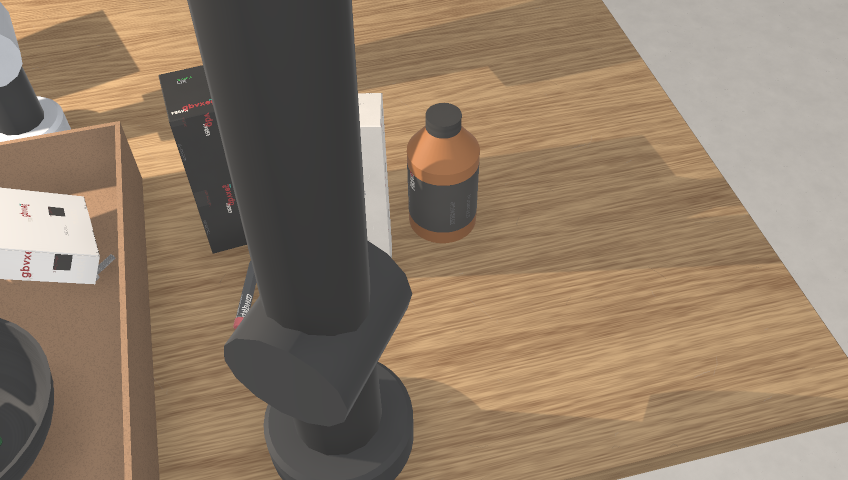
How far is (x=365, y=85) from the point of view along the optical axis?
0.890 m

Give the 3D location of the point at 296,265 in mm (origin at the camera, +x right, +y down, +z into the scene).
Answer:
(-64, 13, 404)

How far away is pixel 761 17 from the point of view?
7.804 ft

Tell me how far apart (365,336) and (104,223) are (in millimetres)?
396

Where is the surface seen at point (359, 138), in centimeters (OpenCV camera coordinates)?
(-3.1, -4.8, 38.3)

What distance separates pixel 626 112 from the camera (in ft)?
2.810

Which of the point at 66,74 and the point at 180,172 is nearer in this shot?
the point at 180,172

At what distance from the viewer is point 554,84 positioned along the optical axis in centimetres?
88.8

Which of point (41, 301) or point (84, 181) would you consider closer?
point (41, 301)

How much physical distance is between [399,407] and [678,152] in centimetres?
41.2

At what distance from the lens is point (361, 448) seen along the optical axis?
1.882ft

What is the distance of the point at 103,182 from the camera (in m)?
0.786

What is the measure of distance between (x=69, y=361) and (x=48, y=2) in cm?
54.9

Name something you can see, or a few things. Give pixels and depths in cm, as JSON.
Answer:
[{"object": "pencil", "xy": [246, 296], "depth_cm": 69.3}]

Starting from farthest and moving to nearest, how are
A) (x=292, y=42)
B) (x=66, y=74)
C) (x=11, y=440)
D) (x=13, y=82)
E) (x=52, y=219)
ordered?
(x=66, y=74) → (x=13, y=82) → (x=52, y=219) → (x=11, y=440) → (x=292, y=42)

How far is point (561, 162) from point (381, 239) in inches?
9.15

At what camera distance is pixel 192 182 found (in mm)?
666

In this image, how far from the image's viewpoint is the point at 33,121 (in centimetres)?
79.3
